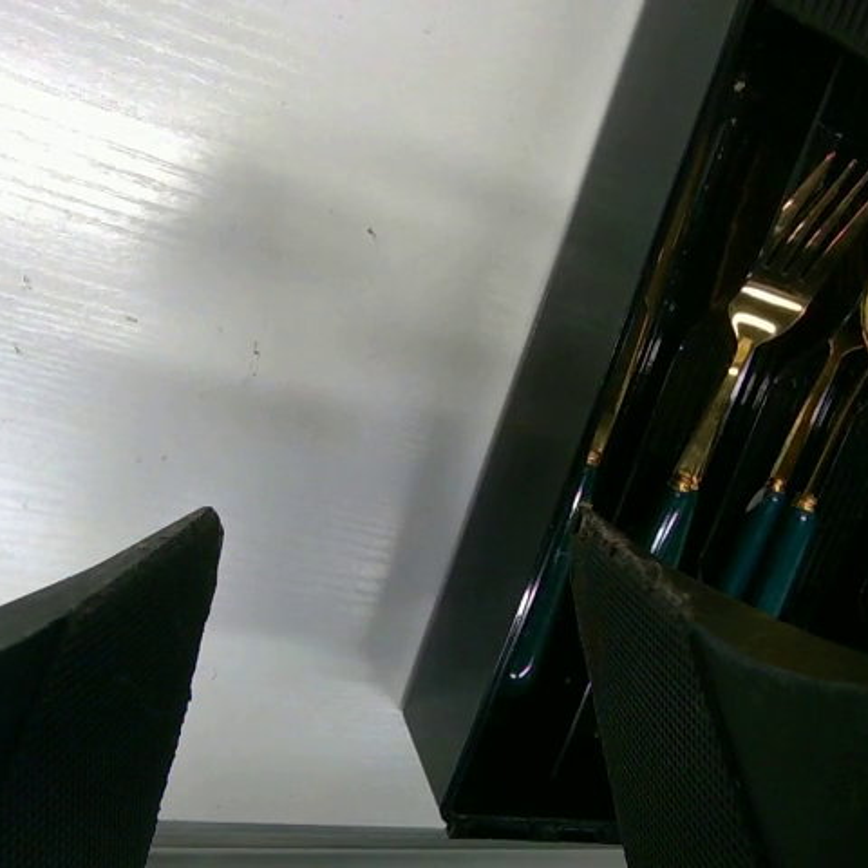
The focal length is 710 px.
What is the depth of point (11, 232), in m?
0.184
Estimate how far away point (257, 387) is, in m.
0.213
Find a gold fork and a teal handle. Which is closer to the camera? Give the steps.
Gold fork: at (814, 230), depth ≈ 20.4 cm
Teal handle: at (758, 525), depth ≈ 25.9 cm
Depths: 20.4 < 25.9
Closer to the camera: gold fork
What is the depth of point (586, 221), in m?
0.215
